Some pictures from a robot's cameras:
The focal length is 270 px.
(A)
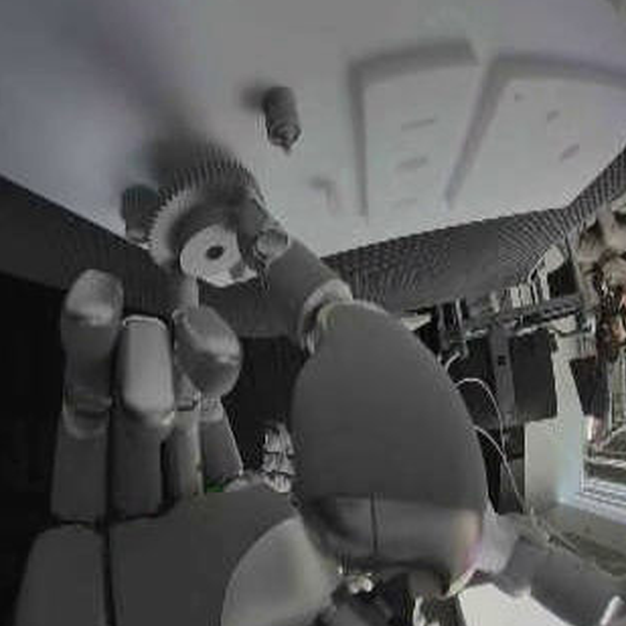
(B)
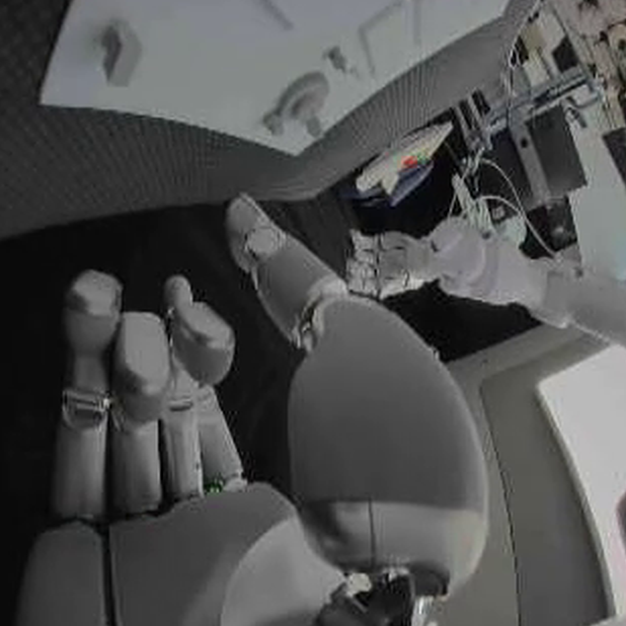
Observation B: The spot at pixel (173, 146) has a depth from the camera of 0.224 m.
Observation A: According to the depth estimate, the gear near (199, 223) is 0.108 m from the camera.
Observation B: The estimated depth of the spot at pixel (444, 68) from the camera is 0.389 m.
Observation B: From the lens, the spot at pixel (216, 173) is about 0.338 m away.
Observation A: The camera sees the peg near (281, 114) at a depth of 0.095 m.
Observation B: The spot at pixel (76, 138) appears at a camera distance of 0.130 m.
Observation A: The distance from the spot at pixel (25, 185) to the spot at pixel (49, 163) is 0.025 m.
